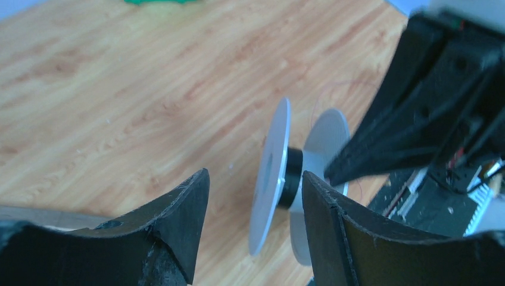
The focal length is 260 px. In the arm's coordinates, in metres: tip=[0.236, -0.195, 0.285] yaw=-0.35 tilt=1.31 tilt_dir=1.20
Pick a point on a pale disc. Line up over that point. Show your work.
Pale disc: pixel (267, 202)
Spot straight below the gripper: (236, 227)
Error right in the picture ≈ 0.022 m
Error up in the picture ≈ 0.003 m
Picture right, in the arm's axes = (cos(yaw), sin(yaw)) = (cos(-0.35), sin(-0.35)) = (0.939, -0.343)
Picture up, in the arm's axes = (-sin(yaw), cos(yaw)) = (0.343, 0.939)
Move = error right × picture right + error up × picture up = 0.022 × (0.939, -0.343) + 0.003 × (0.343, 0.939) = (0.022, -0.005) m
Target = tip + move = (0.236, -0.195) + (0.022, -0.005) = (0.258, -0.200) m
Length of the move = √(0.022² + (-0.005)²) = 0.023 m
Lined up before the move (within 0.02 m)? 0.023 ≥ 0.02, so no
